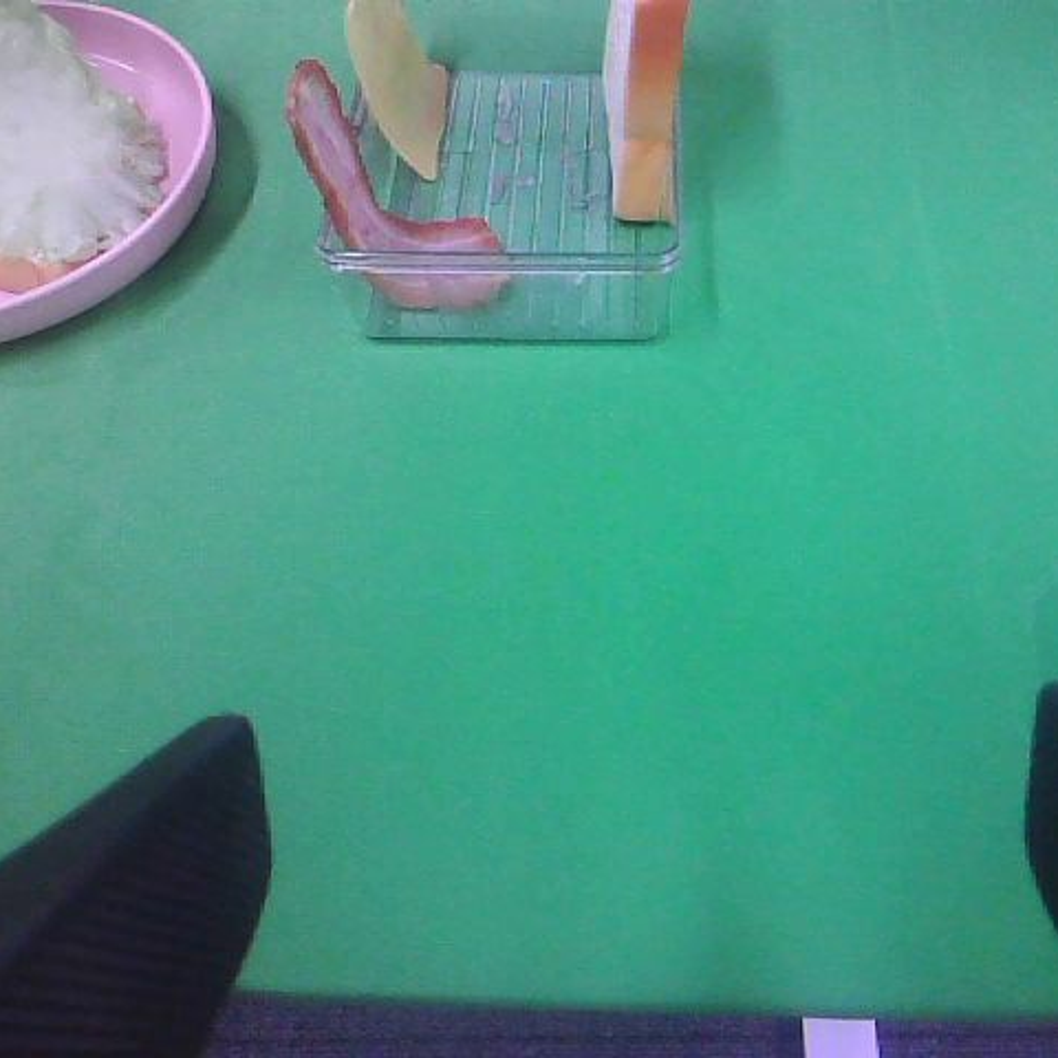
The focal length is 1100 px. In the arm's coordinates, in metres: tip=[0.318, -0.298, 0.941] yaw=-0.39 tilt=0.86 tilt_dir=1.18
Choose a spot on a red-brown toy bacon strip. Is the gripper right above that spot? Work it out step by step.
Red-brown toy bacon strip: pixel (325, 133)
Where the gripper would land: (612, 968)
Error right in the picture ≈ -0.105 m
Error up in the picture ≈ 0.276 m
Picture right, in the arm's axes = (cos(yaw), sin(yaw)) = (cos(-0.39), sin(-0.39)) = (0.925, -0.380)
Picture up, in the arm's axes = (-sin(yaw), cos(yaw)) = (0.380, 0.925)
Move = error right × picture right + error up × picture up = -0.105 × (0.925, -0.380) + 0.276 × (0.380, 0.925) = (0.008, 0.295) m
New position = tip + move = (0.318, -0.298) + (0.008, 0.295) = (0.326, -0.003) m
Distance to move = √(0.008² + 0.295²) = 0.295 m
Lined up (within 0.02 m)? 0.295 ≥ 0.02, so no
